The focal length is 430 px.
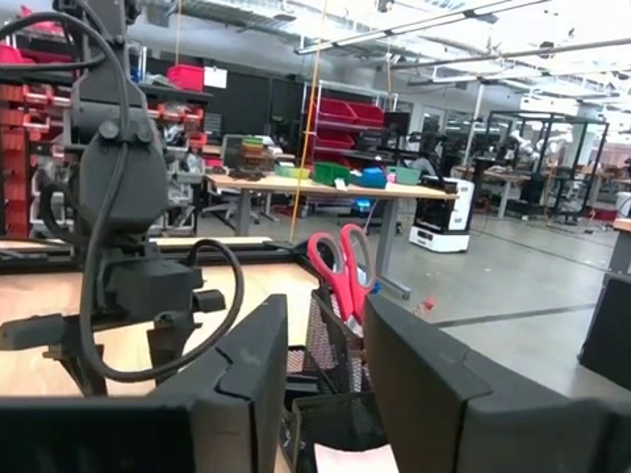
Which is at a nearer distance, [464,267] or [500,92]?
[464,267]

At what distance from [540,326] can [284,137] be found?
314.5 centimetres

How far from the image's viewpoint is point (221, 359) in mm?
70

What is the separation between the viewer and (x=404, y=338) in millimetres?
79

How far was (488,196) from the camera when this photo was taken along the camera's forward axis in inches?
259.13

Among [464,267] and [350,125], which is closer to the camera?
[464,267]

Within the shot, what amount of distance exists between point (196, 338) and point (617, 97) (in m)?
7.035

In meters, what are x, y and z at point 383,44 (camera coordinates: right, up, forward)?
(0.878, 2.547, 5.660)

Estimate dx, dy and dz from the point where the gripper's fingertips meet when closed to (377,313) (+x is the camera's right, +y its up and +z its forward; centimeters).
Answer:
(1.1, 0.2, -1.8)

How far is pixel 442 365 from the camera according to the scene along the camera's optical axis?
68mm

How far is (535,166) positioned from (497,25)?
6.185 feet

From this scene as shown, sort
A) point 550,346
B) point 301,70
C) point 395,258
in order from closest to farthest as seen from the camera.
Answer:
point 550,346, point 395,258, point 301,70

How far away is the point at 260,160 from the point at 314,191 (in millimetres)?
590

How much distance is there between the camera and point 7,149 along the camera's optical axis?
207.2cm

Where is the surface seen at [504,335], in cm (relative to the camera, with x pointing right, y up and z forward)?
(118.8, -63.0, 277.0)

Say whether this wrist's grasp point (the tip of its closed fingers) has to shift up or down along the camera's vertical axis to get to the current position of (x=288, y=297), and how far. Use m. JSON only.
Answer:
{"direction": "down", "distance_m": 0.076}

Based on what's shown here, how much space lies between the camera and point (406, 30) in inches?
211.77

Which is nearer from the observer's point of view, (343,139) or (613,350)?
(613,350)

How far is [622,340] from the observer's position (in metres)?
2.233

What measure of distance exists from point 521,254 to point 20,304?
5.173m

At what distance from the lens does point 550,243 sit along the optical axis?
5.535 meters

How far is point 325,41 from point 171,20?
193.6cm

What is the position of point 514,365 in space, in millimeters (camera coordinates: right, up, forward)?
(1091, -715, 2411)

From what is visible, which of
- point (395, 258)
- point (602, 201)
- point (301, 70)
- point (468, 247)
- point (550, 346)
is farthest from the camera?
point (602, 201)

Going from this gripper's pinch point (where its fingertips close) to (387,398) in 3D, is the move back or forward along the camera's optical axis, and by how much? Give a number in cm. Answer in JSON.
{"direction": "back", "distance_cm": 2.3}

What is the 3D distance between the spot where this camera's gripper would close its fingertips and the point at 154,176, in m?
0.228

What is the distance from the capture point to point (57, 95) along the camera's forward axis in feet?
6.335
